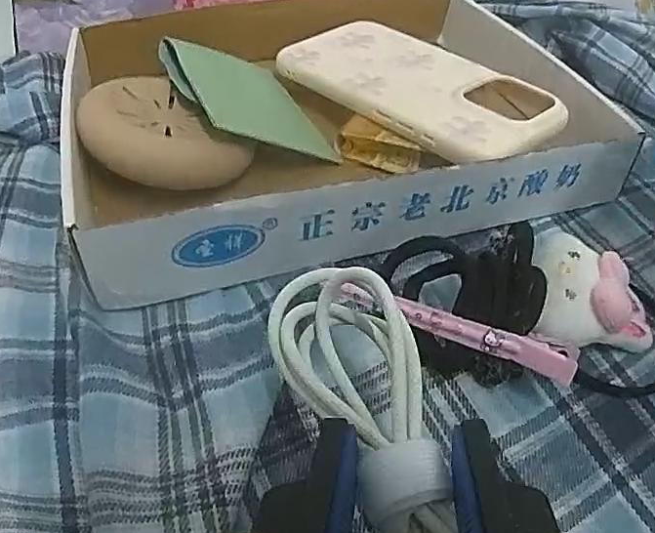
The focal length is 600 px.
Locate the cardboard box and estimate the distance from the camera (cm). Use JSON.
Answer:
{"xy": [347, 230], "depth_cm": 21.1}

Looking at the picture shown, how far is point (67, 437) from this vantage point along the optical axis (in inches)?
6.51

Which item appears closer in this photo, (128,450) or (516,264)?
(128,450)

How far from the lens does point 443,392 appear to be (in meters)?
0.183

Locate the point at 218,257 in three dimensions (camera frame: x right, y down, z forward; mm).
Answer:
(-37, -3, 199)

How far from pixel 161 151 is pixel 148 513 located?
0.455 ft

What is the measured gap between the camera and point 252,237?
7.81 inches

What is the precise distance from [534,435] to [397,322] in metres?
0.068

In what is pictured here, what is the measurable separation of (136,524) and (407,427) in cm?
7.2

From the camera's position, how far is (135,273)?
0.629 ft

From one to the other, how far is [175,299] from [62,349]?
0.044 meters

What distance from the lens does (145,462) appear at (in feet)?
0.494

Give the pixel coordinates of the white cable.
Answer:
(375, 395)

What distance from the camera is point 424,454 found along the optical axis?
115mm

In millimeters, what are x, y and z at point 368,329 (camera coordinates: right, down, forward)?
(10, 16, 149)

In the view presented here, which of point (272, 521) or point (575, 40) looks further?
point (575, 40)

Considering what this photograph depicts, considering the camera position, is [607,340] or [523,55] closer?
[607,340]

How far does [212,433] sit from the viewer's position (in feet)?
0.521

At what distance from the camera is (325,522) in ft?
0.284
